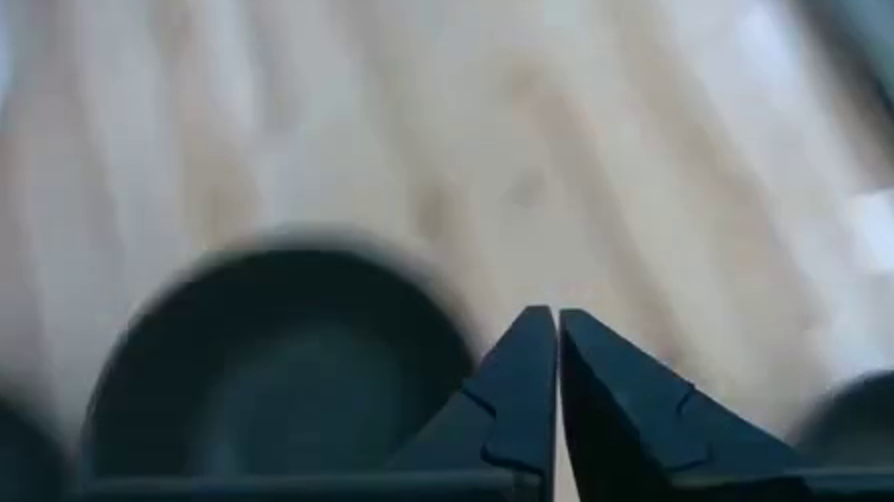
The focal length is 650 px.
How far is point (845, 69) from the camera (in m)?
0.515
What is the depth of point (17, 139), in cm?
42.3
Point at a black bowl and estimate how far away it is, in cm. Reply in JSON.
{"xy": [283, 369], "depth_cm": 30.9}
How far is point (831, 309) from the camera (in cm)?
43.8
